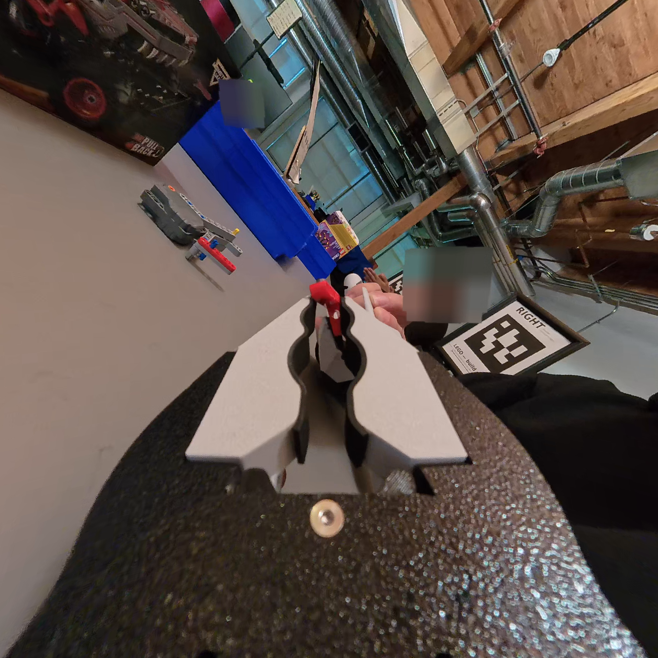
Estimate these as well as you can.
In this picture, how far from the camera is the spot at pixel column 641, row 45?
That's 2033 millimetres.
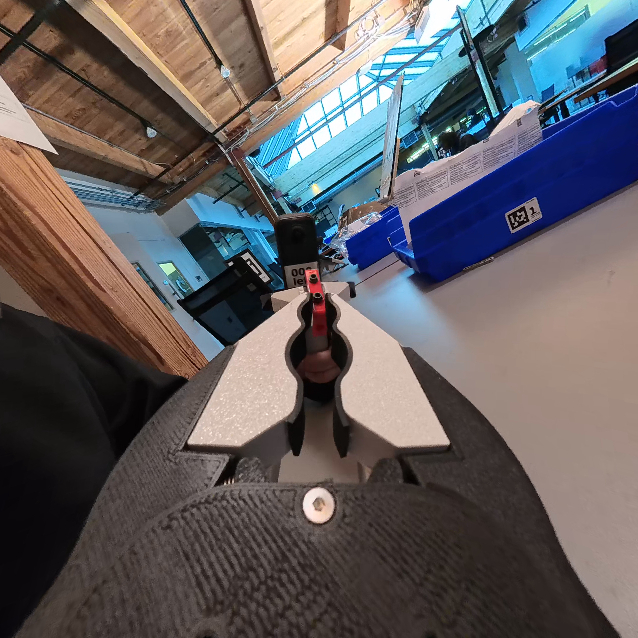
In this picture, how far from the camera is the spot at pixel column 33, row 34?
That's 2191 millimetres.
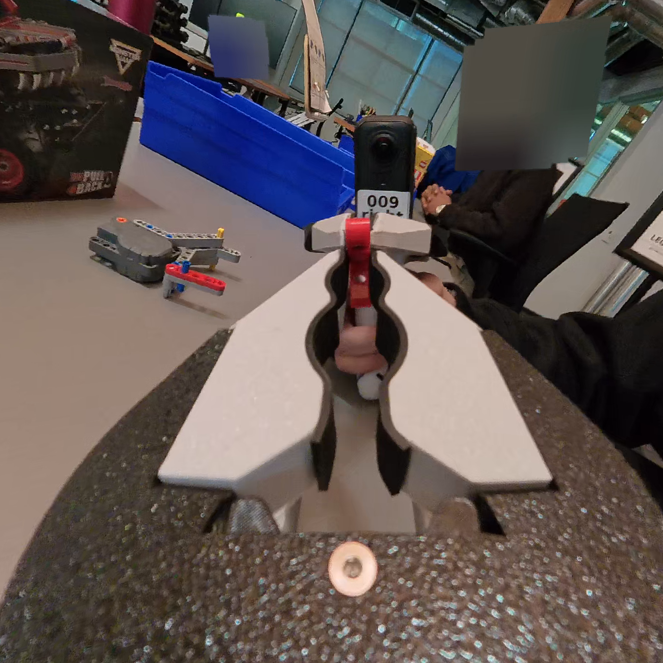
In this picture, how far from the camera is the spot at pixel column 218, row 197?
That's 496 millimetres.
